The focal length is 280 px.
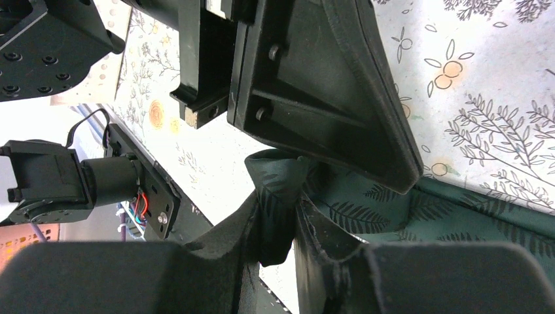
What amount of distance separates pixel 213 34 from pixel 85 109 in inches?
20.78

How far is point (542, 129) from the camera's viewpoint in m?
0.140

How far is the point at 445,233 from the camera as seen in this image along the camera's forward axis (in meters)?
0.163

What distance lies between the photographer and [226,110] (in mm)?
130

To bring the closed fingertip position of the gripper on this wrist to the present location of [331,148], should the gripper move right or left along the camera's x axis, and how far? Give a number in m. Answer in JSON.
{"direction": "right", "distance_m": 0.024}

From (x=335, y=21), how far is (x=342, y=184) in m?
0.098

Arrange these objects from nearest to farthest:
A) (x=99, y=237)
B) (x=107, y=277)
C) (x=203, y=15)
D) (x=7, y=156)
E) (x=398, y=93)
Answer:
(x=107, y=277) → (x=203, y=15) → (x=398, y=93) → (x=7, y=156) → (x=99, y=237)

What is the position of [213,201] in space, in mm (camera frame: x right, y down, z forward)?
(-72, 45, 307)

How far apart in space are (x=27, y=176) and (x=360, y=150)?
12.75 inches

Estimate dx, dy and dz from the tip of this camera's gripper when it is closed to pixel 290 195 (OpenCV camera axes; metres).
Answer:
(0.005, -0.004, -0.030)

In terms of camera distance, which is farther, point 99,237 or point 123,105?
point 99,237

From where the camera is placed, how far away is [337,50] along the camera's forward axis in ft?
0.337

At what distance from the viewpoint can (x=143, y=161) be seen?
37.9 cm

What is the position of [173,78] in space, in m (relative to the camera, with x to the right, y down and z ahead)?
(-0.125, -0.096, 0.330)

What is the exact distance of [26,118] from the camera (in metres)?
0.527

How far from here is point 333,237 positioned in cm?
8.3

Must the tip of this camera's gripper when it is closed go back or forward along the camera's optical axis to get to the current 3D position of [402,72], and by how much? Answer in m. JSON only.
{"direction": "forward", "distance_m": 0.028}

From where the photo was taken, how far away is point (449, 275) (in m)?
0.032

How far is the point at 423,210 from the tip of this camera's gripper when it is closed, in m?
0.091

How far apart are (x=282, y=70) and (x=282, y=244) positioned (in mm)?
74

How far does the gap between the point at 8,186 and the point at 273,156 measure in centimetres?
28.0

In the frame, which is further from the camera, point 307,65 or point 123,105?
point 123,105

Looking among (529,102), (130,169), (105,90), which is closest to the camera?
(529,102)

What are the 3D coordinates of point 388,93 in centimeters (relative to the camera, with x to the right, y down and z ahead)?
(4.2, -2.5, 10.8)

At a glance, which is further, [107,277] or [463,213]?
[463,213]

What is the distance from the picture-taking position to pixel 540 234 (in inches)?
5.60

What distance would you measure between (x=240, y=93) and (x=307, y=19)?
3.8 centimetres
